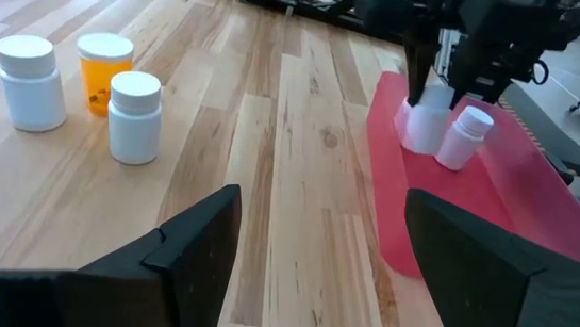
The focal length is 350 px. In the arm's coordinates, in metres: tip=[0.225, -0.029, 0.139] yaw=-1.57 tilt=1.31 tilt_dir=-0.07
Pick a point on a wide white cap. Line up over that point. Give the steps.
Wide white cap: at (135, 85)
Where the gripper would land: below the image
Gap right in the image: about -0.121 m
Gap up in the image: about 0.164 m
Image right, in the arm's axes = (cos(yaw), sin(yaw)) = (cos(-1.57), sin(-1.57)) = (0.001, -1.000)
Image up, in the arm's axes = (-sin(yaw), cos(yaw)) = (1.000, 0.001)
Move = gap right * image right + gap up * image up = -0.121 * (0.001, -1.000) + 0.164 * (1.000, 0.001) = (0.164, 0.121) m
New position = tip + move = (0.225, -0.029) + (0.164, 0.121) = (0.389, 0.092) m
Distance to move = sqrt(0.164^2 + 0.121^2) = 0.204 m
Already lined up (within 0.02 m)? 0.204 >= 0.02, so no
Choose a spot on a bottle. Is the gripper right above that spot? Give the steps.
Bottle: at (135, 107)
Where the gripper would land: below the image
Gap right in the image: about -0.116 m
Gap up in the image: about 0.152 m
Image right, in the arm's axes = (cos(yaw), sin(yaw)) = (cos(-1.57), sin(-1.57)) = (0.001, -1.000)
Image up, in the arm's axes = (-sin(yaw), cos(yaw)) = (1.000, 0.001)
Move = gap right * image right + gap up * image up = -0.116 * (0.001, -1.000) + 0.152 * (1.000, 0.001) = (0.152, 0.116) m
New position = tip + move = (0.225, -0.029) + (0.152, 0.116) = (0.377, 0.087) m
Distance to move = sqrt(0.152^2 + 0.116^2) = 0.191 m
Lined up (within 0.02 m)? 0.191 >= 0.02, so no
